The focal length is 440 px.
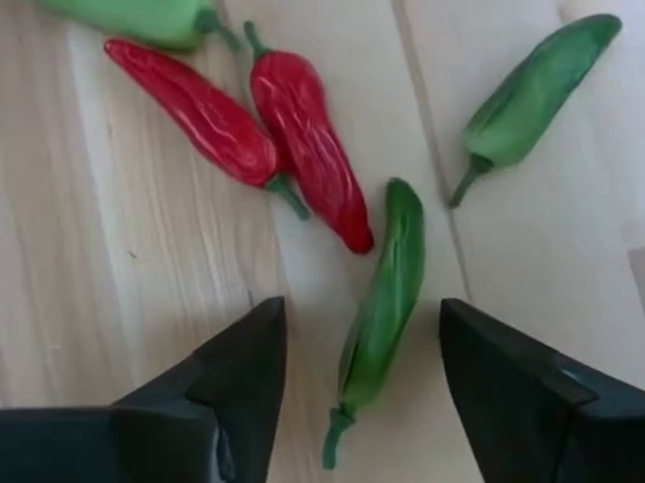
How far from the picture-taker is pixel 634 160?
11.4 cm

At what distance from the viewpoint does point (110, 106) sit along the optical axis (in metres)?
0.115

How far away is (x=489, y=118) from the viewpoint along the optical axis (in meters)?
0.104

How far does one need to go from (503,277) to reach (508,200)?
2.0 cm

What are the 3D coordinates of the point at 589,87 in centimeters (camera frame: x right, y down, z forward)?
(7.1, -4.1, 11.5)

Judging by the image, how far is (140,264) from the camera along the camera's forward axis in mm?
112

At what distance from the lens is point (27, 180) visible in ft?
0.372

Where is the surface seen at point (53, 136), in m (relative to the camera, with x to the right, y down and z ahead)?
(-0.071, -0.028, 0.114)

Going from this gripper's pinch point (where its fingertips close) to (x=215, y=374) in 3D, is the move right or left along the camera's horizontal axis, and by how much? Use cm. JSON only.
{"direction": "left", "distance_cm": 2.7}

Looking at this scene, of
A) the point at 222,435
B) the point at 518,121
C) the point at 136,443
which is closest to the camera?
the point at 136,443

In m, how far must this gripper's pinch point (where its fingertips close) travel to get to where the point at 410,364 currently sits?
0.016

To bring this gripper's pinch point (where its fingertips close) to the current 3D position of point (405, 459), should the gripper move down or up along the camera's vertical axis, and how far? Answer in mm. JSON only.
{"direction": "down", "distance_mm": 34}

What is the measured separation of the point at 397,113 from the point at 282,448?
91 millimetres

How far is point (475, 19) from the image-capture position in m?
0.117

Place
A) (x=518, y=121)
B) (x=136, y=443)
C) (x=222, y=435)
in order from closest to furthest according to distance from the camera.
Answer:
(x=136, y=443) < (x=222, y=435) < (x=518, y=121)

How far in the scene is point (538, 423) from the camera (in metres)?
0.065

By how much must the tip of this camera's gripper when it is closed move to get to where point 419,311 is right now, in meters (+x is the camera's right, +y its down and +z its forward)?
(0.015, -0.002, 0.001)

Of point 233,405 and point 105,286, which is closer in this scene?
point 233,405

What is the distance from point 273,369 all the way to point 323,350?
23mm

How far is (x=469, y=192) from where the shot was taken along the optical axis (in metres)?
0.113

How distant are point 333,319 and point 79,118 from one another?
8.5 cm

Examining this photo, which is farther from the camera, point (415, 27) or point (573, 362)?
point (415, 27)

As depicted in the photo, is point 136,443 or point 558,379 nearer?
point 136,443

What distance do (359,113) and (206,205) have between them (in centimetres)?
4.7

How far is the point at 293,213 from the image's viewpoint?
113 millimetres

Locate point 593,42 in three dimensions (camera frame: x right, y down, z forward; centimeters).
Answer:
(6.6, -4.9, 10.6)
